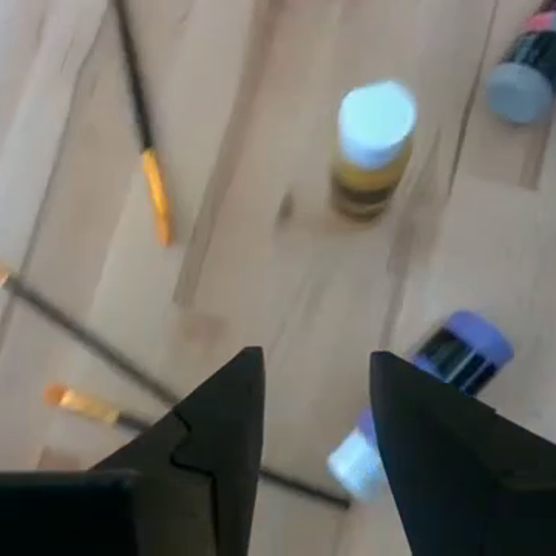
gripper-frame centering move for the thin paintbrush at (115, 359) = Left: 97 mm, then down: 78 mm
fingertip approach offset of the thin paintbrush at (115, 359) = 147 mm
